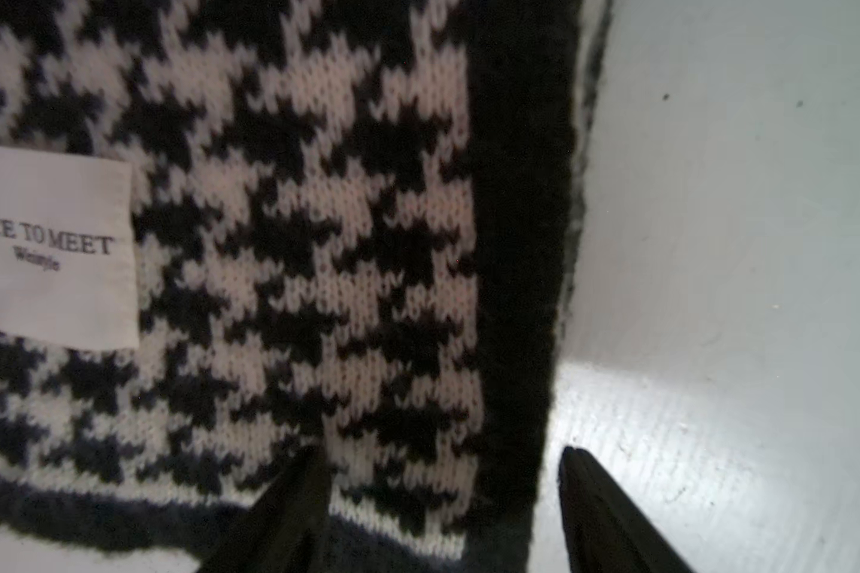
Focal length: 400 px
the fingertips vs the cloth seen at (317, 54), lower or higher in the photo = Lower.
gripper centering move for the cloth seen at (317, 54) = Left 2.1 centimetres; up 8.4 centimetres.
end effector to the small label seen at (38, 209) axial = 2.1 centimetres.
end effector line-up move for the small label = Left 8.9 centimetres; up 5.4 centimetres.
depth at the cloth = 7.0 centimetres.
